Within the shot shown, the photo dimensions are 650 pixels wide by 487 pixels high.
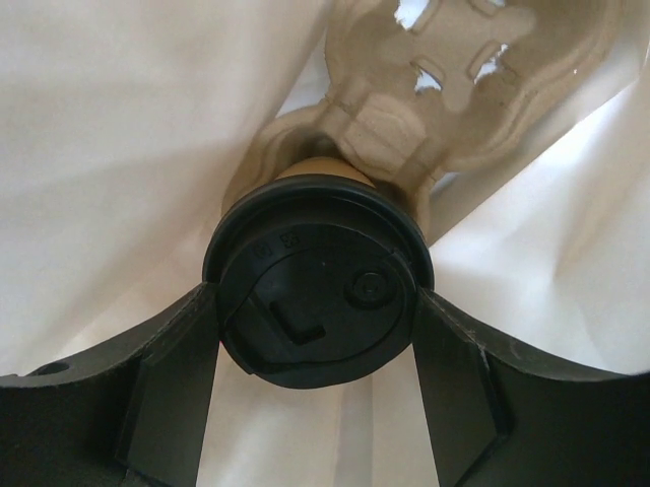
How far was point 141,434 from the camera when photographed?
0.079 m

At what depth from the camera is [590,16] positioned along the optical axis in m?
0.181

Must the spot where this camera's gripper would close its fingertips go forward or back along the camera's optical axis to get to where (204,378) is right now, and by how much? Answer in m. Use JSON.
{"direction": "back", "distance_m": 0.028}

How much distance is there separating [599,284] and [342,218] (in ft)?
0.557

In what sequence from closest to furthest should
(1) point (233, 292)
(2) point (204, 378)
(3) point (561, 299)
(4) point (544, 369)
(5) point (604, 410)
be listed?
1. (5) point (604, 410)
2. (4) point (544, 369)
3. (2) point (204, 378)
4. (1) point (233, 292)
5. (3) point (561, 299)

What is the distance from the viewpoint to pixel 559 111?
0.199m

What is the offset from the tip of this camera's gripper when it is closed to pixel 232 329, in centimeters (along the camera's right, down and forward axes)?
(-3.1, 1.3, -0.2)

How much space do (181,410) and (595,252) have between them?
21.7 cm

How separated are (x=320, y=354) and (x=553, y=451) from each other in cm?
10.4

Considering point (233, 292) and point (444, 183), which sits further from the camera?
point (444, 183)

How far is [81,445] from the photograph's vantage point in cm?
6.1

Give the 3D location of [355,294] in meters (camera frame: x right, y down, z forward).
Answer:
(0.011, 0.018, 0.143)

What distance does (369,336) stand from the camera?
0.153 meters

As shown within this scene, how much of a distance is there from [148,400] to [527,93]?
0.689 feet

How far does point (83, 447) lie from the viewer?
6.2cm

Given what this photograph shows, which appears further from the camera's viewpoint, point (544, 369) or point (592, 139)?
point (592, 139)

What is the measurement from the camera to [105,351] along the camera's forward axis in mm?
85

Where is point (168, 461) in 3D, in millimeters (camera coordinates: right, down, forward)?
(-37, 51, 93)

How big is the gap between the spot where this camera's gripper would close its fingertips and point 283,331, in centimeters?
1.9

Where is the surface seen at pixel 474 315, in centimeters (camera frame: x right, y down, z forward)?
(9.2, 4.3, 24.6)

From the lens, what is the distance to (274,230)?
0.429 feet

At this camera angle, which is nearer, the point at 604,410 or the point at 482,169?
the point at 604,410

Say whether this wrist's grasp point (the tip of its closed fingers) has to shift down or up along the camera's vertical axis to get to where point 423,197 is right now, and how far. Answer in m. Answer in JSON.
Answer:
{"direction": "up", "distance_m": 0.046}

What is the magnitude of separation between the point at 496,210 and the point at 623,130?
6.9 cm

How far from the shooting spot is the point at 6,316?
9.22 inches

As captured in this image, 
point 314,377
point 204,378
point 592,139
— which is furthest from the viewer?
point 592,139

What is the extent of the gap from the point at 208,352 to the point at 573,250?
0.197 metres
